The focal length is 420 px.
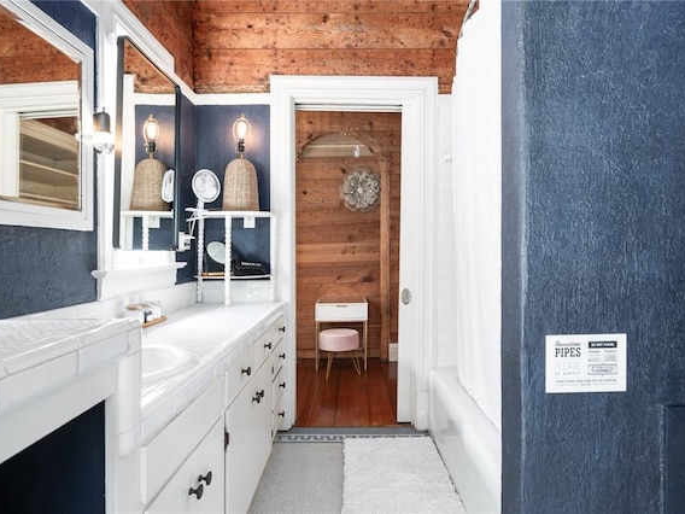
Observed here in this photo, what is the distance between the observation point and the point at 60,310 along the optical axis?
143cm

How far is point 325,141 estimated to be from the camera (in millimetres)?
4675

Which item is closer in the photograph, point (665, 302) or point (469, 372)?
point (665, 302)

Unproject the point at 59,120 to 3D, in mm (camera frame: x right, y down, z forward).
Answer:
(-936, -453, 1382)

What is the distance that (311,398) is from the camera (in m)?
3.48

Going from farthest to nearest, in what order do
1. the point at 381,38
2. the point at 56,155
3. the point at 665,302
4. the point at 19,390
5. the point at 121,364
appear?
the point at 381,38 > the point at 56,155 > the point at 665,302 > the point at 121,364 > the point at 19,390

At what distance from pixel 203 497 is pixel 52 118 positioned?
129 centimetres

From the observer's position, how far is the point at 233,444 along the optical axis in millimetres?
1608

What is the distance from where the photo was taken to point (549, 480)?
3.03 feet

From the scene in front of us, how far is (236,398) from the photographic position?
165 cm

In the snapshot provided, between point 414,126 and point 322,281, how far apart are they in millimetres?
2292

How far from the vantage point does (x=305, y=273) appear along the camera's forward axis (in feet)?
15.4

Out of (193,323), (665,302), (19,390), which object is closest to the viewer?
(19,390)

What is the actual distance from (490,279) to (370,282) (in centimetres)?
297

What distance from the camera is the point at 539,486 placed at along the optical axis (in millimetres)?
923

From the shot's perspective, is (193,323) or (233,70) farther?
(233,70)

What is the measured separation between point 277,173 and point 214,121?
0.57 m

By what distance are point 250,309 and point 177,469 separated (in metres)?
1.45

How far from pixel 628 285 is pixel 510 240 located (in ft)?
0.86

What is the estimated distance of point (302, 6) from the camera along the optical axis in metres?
2.82

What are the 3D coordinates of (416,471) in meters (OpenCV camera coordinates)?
(0.41, 1.18, 2.32)

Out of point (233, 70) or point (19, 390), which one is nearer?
point (19, 390)

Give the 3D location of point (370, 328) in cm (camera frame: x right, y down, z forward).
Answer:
(32, 80, 468)
